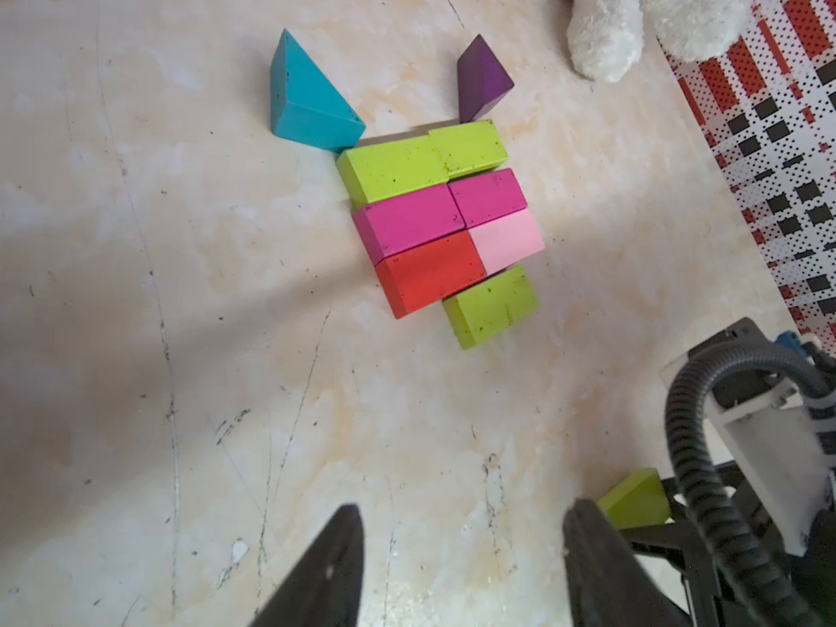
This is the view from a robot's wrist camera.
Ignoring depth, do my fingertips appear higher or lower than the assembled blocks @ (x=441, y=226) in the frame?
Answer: Lower.
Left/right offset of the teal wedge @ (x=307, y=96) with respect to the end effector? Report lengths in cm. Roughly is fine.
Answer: Left: 8 centimetres.
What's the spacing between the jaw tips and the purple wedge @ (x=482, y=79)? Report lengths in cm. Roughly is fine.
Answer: 27 centimetres.
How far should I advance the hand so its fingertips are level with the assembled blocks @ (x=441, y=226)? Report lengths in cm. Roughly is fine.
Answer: 18 centimetres.
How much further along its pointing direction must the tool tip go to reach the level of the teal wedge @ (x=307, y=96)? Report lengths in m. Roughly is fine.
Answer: 0.17 metres.
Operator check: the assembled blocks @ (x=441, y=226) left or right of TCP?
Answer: Left.
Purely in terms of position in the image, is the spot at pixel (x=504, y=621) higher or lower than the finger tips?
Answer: Lower.
